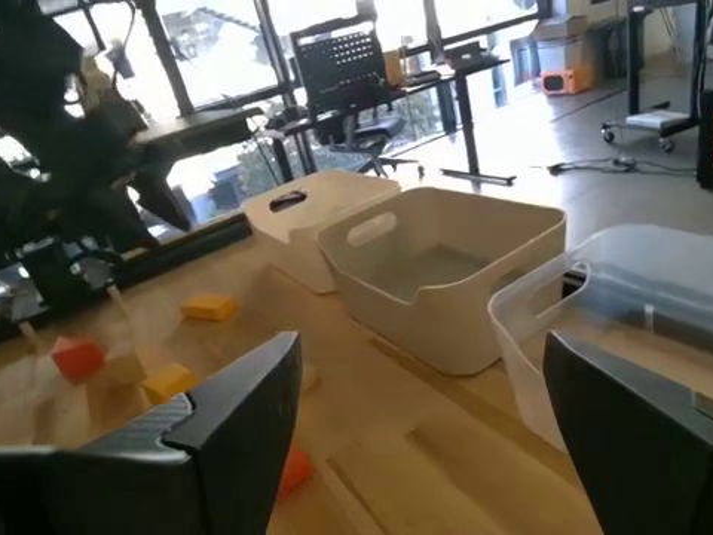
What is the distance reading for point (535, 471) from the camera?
0.872 feet

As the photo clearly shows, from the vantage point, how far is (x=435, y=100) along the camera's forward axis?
4.417 metres

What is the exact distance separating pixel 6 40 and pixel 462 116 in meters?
3.330

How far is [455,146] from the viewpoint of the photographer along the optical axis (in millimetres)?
4237

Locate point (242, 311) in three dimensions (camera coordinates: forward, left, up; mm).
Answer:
(542, 125, -49)

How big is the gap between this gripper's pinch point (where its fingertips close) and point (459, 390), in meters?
0.246

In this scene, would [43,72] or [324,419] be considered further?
[43,72]

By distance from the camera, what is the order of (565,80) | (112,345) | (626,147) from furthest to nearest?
(565,80) > (626,147) > (112,345)

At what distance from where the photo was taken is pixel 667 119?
3.167 meters

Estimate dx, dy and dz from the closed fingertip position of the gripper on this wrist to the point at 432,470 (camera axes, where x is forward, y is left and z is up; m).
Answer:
(0.176, -0.030, -0.102)

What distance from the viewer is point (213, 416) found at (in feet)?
0.223

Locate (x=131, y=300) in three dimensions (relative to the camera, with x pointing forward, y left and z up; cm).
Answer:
(65.1, 29.6, -4.4)

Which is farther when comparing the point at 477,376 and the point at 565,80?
the point at 565,80

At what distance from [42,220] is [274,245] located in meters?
0.278

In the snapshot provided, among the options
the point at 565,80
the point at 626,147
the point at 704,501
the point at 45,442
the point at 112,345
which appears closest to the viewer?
the point at 704,501

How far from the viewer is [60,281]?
0.646 m

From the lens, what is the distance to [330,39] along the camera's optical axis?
255.9cm

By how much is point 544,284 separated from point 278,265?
1.264 feet

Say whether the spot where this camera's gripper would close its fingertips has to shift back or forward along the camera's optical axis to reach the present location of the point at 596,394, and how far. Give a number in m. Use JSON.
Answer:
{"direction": "back", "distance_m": 0.026}

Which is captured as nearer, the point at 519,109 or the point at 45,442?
the point at 45,442

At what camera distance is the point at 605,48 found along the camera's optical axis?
16.052ft

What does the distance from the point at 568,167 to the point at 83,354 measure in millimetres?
3367

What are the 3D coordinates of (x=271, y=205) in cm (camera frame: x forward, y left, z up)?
(66.8, 11.6, 8.4)

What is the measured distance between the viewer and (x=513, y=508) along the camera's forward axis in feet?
0.821

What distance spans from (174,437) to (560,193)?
124.24 inches

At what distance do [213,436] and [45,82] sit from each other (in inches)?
20.44

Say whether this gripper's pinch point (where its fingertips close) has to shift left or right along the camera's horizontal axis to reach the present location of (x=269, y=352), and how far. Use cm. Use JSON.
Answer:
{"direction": "left", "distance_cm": 3.3}
